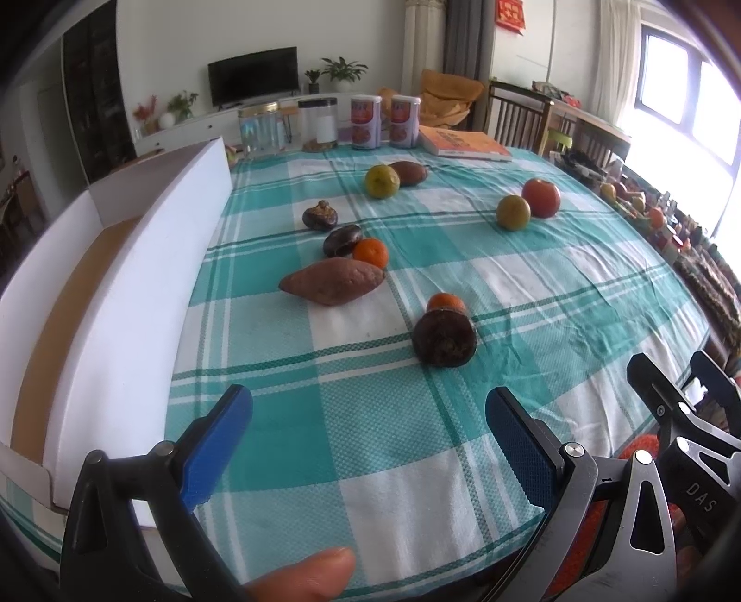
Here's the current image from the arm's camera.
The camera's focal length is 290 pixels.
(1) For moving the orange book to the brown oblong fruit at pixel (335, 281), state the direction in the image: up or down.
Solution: down
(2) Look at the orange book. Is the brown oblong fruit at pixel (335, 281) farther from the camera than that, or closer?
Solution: closer
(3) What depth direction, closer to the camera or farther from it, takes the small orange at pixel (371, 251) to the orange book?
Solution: farther
